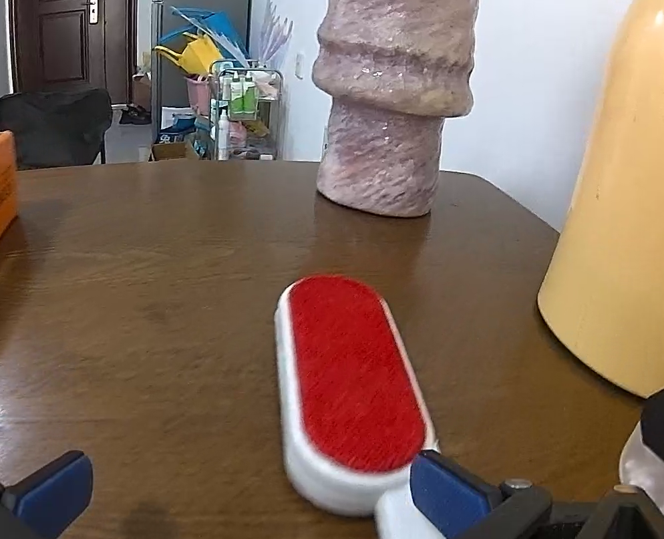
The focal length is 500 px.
At what distance from the camera does the point at (97, 127) appear? 1399 millimeters
Camera distance of the point at (596, 389)? 260 millimeters
From this vantage point, how far off is the point at (477, 286)? 344 millimeters
